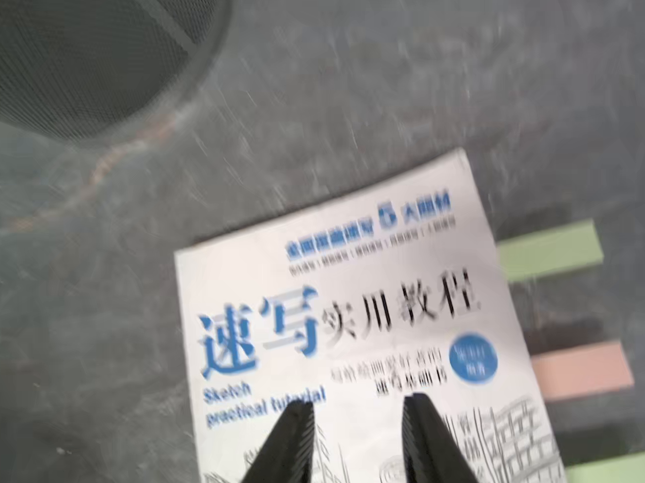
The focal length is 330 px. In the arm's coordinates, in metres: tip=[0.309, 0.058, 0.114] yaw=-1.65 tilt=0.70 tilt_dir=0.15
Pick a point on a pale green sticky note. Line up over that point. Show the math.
Pale green sticky note: at (559, 249)
Spot straight below the gripper: (392, 373)
Offset right in the image: about 0.089 m
Offset up in the image: about 0.060 m
Image right, in the arm's axes = (cos(yaw), sin(yaw)) = (cos(-1.65), sin(-1.65)) = (-0.079, -0.997)
Image up, in the arm's axes = (-sin(yaw), cos(yaw)) = (0.997, -0.079)
Move = offset right * image right + offset up * image up = 0.089 * (-0.079, -0.997) + 0.060 * (0.997, -0.079) = (0.053, -0.093) m
New position = tip + move = (0.309, 0.058) + (0.053, -0.093) = (0.362, -0.035) m
Distance to move = sqrt(0.053^2 + (-0.093)^2) = 0.107 m
Lined up to begin with (within 0.02 m)? 0.107 >= 0.02, so no
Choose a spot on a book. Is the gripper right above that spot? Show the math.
Book: at (347, 307)
Spot straight below the gripper: (392, 373)
Offset right in the image: about -0.026 m
Offset up in the image: about 0.033 m
Image right, in the arm's axes = (cos(yaw), sin(yaw)) = (cos(-1.65), sin(-1.65)) = (-0.079, -0.997)
Image up, in the arm's axes = (-sin(yaw), cos(yaw)) = (0.997, -0.079)
Move = offset right * image right + offset up * image up = -0.026 * (-0.079, -0.997) + 0.033 * (0.997, -0.079) = (0.035, 0.023) m
New position = tip + move = (0.309, 0.058) + (0.035, 0.023) = (0.344, 0.081) m
Distance to move = sqrt(0.035^2 + 0.023^2) = 0.042 m
Lined up (within 0.02 m)? 0.042 >= 0.02, so no
